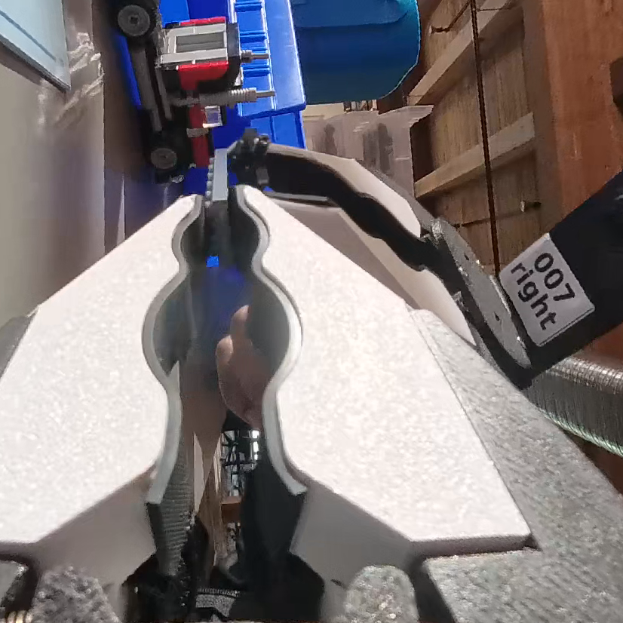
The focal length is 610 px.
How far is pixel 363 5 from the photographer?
659mm

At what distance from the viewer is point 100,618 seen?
5.8cm

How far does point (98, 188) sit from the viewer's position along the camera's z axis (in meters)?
0.217

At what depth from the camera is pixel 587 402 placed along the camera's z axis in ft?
11.294

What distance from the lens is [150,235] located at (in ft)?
0.363

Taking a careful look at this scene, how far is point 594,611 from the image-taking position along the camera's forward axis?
0.066 m
